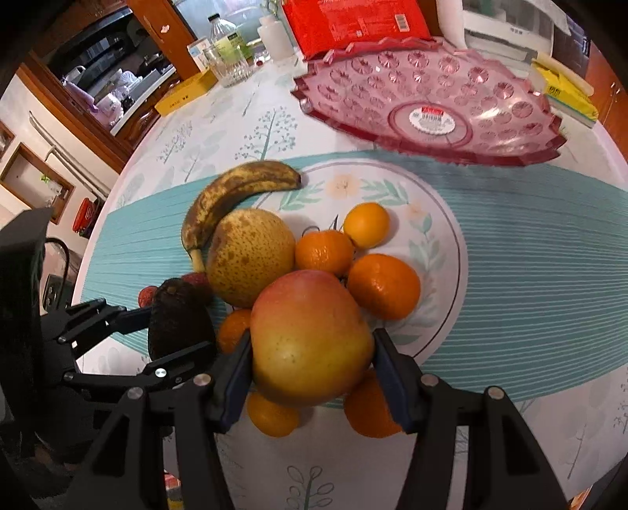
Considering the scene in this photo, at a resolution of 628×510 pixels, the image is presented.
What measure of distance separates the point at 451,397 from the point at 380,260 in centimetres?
8.8

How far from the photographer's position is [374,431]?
10.5 cm

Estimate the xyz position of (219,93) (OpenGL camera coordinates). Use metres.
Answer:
(-0.214, 0.398, -0.402)

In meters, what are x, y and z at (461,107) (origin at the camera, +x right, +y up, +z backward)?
(0.178, 0.198, -0.200)

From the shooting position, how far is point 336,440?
13.5 centimetres

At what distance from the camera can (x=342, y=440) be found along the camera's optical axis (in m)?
0.134

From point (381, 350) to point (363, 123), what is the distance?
8.37 inches

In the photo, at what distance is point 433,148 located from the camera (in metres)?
0.116

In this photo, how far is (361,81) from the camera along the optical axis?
0.223 metres

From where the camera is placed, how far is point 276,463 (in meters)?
0.137

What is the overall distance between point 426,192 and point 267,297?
0.524 feet

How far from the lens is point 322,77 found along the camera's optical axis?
0.204 m

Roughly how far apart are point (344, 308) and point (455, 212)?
0.454 feet

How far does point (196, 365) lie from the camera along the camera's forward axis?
0.440ft

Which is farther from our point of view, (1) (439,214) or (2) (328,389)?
(1) (439,214)

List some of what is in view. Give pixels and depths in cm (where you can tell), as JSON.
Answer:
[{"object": "red-yellow mango", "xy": [310, 337], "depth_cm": 9.1}, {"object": "empty pink glass dish", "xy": [491, 114]}]

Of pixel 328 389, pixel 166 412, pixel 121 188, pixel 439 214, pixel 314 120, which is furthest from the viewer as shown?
pixel 121 188

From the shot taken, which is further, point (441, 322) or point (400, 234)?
point (400, 234)
